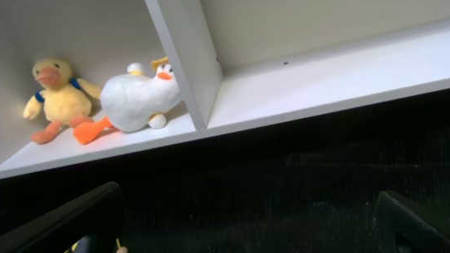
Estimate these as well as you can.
### Suppose the frame gets spun around a half turn. Would the white duck located at (139,96) then be to the left or right of the yellow plush duck located at (62,99)?
left

### Measuring each object's horizontal distance from the right edge of the image, which is farther, the white duck located at (139,96) or the yellow plush duck located at (62,99)?
the yellow plush duck

